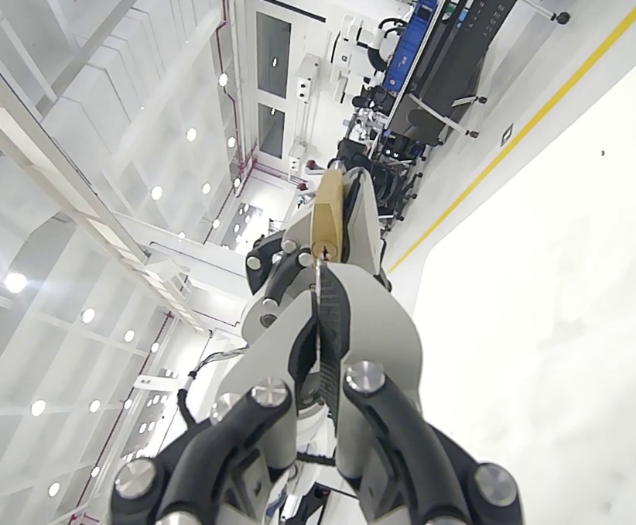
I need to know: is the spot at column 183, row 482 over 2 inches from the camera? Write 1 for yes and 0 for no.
1
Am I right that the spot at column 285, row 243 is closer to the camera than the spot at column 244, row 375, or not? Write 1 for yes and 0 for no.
0
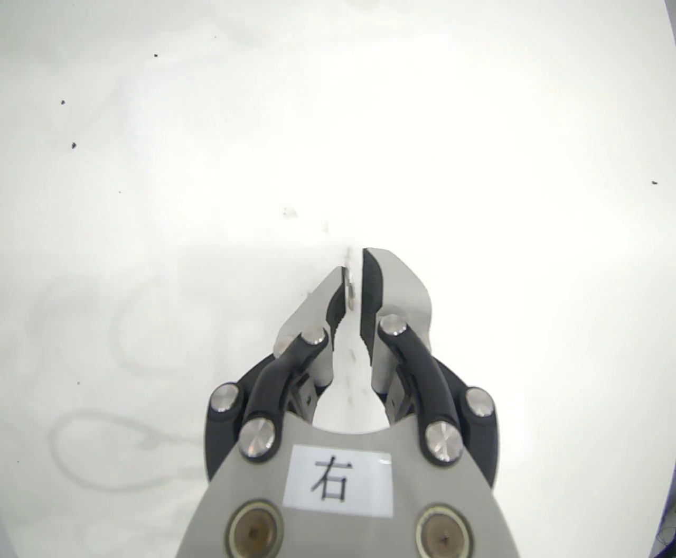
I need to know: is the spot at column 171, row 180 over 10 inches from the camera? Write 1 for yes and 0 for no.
0
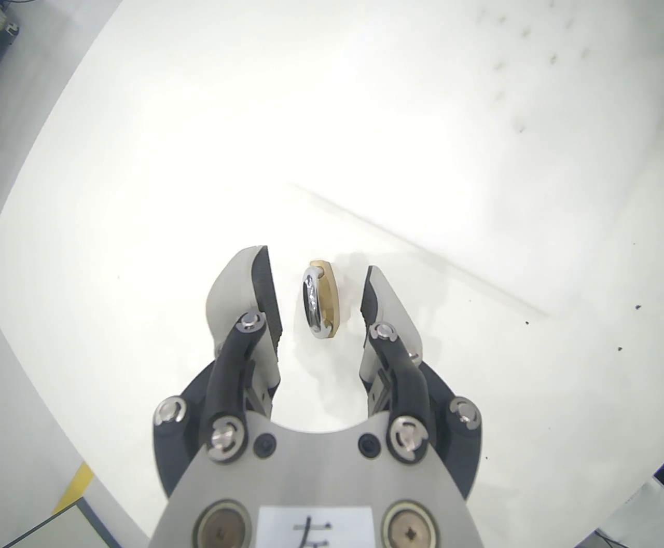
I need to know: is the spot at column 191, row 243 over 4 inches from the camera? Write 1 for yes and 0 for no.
1
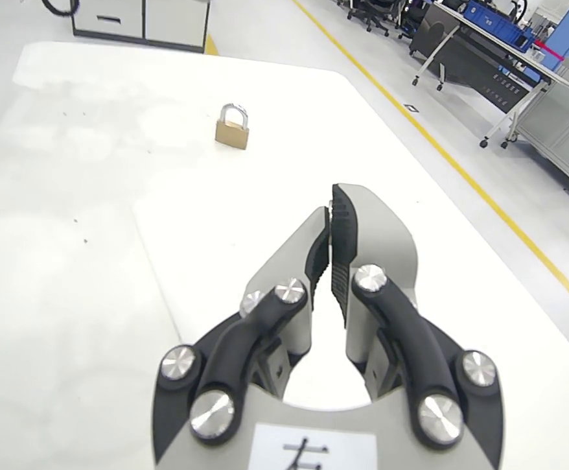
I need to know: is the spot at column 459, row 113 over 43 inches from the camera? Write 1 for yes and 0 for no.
1
